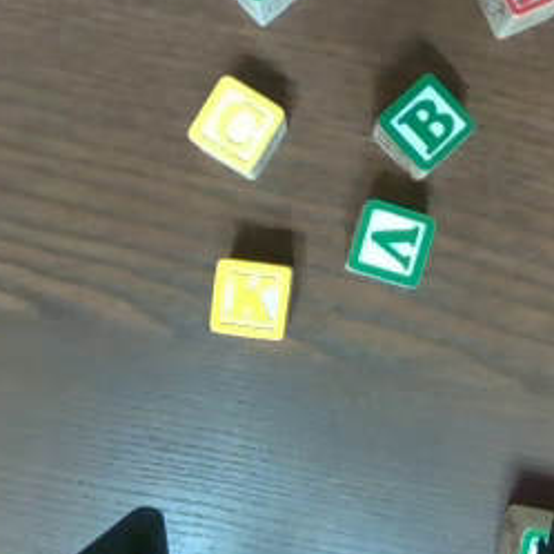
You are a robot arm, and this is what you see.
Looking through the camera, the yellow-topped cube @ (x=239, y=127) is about 29.2 centimetres away.
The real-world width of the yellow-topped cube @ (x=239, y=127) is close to 3.2 centimetres.
